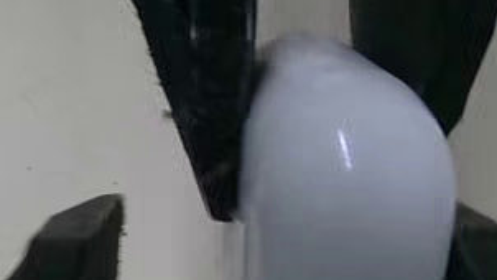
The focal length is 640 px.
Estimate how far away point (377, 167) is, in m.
0.064
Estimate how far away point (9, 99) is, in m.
0.204
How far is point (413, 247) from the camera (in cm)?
6.6
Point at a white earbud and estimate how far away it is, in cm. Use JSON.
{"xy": [349, 193], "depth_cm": 6.3}
